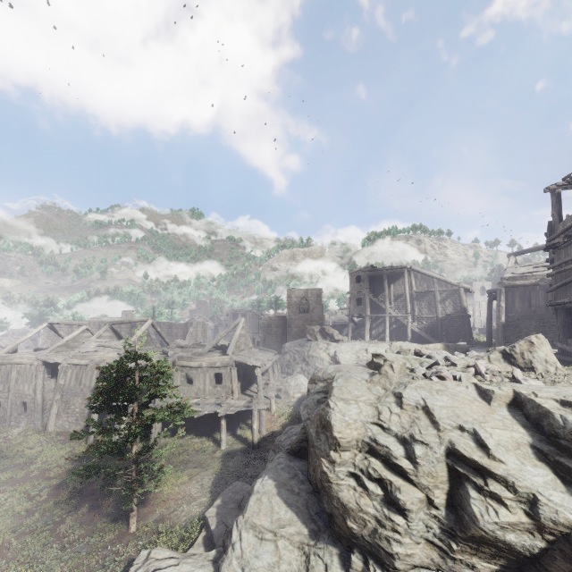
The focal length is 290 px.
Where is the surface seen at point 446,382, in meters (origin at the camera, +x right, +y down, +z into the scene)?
(4.81, 2.91, 8.58)

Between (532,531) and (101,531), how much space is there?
15.1m

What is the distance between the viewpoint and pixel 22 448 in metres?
19.8

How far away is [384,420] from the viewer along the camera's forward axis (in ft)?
26.1

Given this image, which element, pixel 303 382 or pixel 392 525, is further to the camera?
pixel 303 382

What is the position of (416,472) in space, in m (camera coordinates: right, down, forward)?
(3.17, 4.51, 6.92)

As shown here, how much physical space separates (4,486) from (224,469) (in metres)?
11.9

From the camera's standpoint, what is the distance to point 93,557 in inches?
420

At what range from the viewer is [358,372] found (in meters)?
10.5

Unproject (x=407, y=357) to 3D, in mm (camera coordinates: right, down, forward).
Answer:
(4872, 2873, 11422)

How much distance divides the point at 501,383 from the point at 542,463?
253cm

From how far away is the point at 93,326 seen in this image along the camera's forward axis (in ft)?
134

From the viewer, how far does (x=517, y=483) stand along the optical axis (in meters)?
5.98

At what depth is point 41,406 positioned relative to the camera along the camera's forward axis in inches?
929

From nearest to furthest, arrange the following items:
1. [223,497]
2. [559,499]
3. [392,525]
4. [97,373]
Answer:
[559,499] < [392,525] < [223,497] < [97,373]

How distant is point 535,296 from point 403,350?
15011 millimetres

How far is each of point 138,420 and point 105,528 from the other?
498cm

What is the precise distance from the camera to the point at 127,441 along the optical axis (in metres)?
10.9

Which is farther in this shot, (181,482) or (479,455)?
(181,482)

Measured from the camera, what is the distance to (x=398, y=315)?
31938 mm

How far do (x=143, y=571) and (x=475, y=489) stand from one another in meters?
9.45

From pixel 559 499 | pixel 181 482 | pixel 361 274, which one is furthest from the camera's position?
pixel 361 274

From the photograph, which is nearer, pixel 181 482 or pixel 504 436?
pixel 504 436
